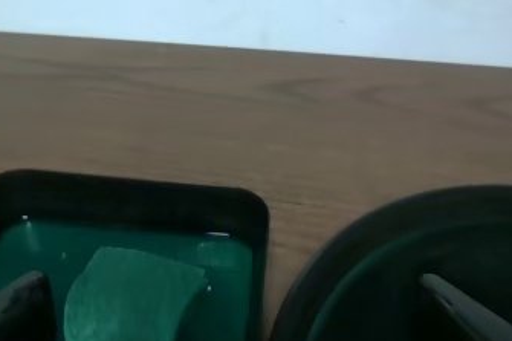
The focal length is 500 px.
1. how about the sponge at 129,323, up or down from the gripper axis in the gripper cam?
down
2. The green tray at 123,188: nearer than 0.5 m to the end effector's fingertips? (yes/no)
yes
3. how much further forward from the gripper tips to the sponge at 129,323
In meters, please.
0.110 m
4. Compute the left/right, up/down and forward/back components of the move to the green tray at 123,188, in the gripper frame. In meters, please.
left: 0.073 m, down: 0.115 m and forward: 0.212 m
